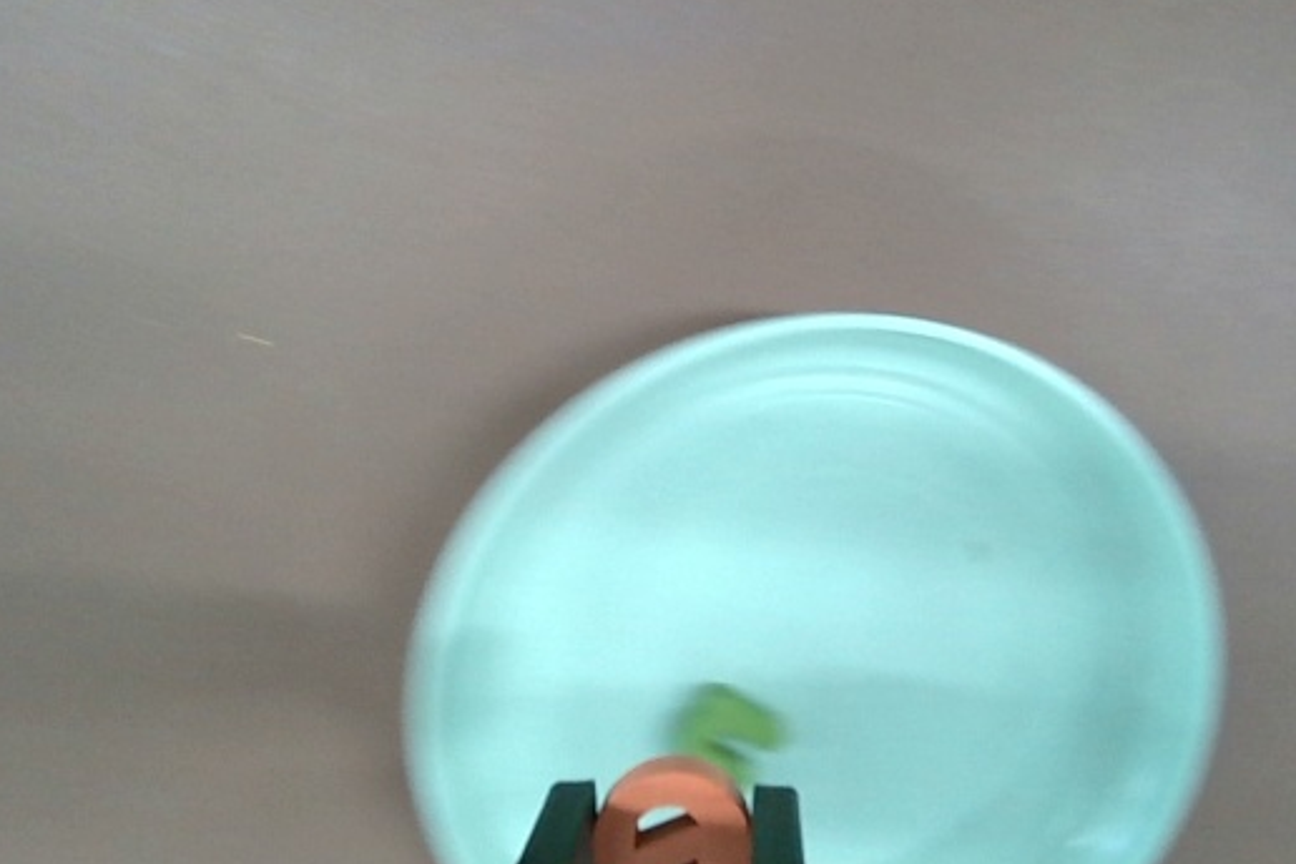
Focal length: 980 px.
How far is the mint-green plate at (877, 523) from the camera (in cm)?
24.1
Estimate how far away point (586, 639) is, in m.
0.245
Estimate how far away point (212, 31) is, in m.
0.209
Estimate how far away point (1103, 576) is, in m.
0.252
